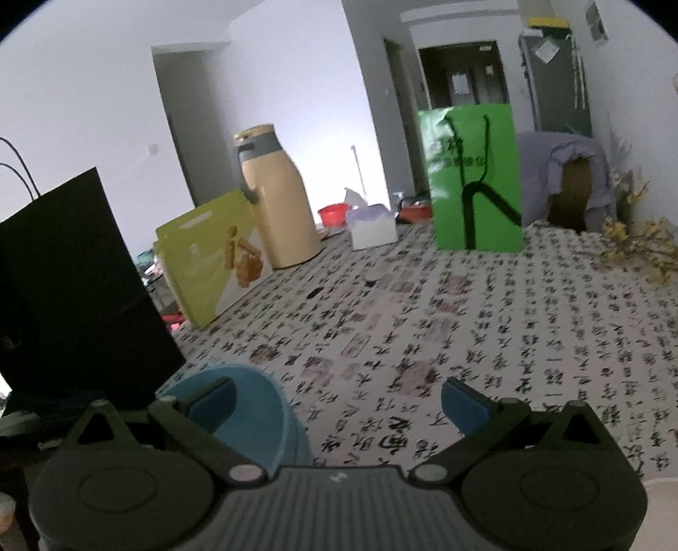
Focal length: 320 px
Which vertical edge of the frame is not the closest one to the green bag at (469, 142), right or left? left
Which way, left or right, should the green bag at (469, 142) be pushed, as seen from the camera, to bring it to the middle of the picture? left
